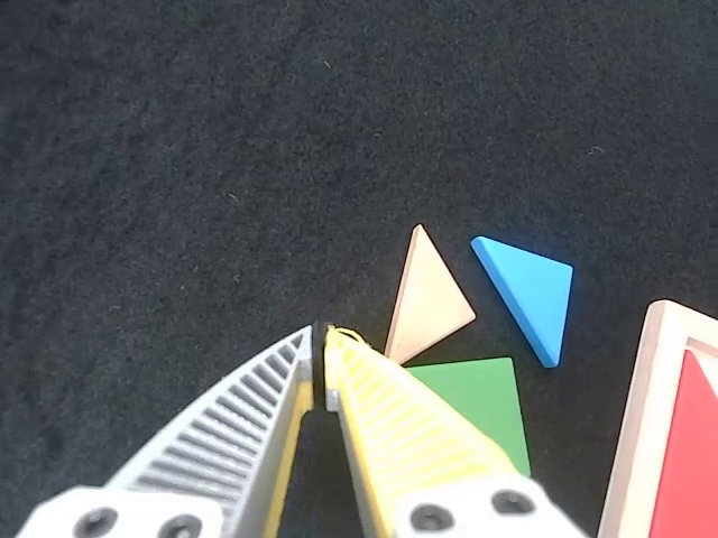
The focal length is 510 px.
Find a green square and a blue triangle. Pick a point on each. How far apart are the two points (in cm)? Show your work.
Green square: at (477, 387), depth ~ 15.3 cm
Blue triangle: at (532, 283), depth ~ 16.4 cm
Offset across the image ~ 3.7 cm
Depth offset = 16.4 - 15.3 = 1.1 cm
Distance = sqrt(offset across the image**2 + depth offset**2) = sqrt(3.7**2 + 1.1**2) = 3.9 cm
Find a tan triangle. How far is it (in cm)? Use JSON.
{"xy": [432, 308], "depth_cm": 15.7}
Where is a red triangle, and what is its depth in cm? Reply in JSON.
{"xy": [687, 503], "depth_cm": 15.6}
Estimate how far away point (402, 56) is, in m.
0.185
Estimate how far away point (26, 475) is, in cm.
13.7
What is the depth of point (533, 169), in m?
0.182
